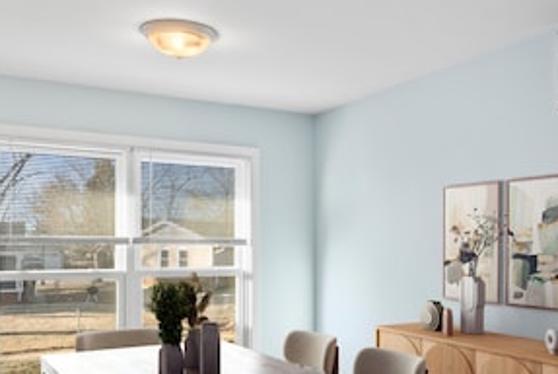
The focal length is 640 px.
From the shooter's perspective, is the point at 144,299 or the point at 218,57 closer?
the point at 218,57

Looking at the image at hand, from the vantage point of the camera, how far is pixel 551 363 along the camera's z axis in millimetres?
2757

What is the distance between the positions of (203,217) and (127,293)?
2.94 feet

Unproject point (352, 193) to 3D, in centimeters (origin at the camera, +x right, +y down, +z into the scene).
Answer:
(64, 7, 542)

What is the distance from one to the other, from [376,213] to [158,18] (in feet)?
7.39

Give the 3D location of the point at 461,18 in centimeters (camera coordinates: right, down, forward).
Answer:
(101, -92, 352)

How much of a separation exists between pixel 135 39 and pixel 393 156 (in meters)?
2.01

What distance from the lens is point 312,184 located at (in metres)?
6.01

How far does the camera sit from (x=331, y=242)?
568 cm

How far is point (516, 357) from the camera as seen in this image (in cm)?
295

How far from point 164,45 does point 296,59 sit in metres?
0.99

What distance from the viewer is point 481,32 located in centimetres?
370

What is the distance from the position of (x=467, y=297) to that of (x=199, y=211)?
266cm

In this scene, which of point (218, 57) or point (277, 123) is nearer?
point (218, 57)

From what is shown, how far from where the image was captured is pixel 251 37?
4.02 meters

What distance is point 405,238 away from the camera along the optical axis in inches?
186

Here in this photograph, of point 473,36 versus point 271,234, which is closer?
point 473,36

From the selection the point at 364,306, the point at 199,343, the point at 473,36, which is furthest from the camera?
the point at 364,306

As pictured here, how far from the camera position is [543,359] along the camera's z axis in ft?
9.23

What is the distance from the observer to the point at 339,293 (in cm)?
553

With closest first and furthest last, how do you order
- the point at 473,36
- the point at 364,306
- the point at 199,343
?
the point at 199,343 → the point at 473,36 → the point at 364,306

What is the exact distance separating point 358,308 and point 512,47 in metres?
2.44

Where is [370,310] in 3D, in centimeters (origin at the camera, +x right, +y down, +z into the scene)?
(75, 100, 507)
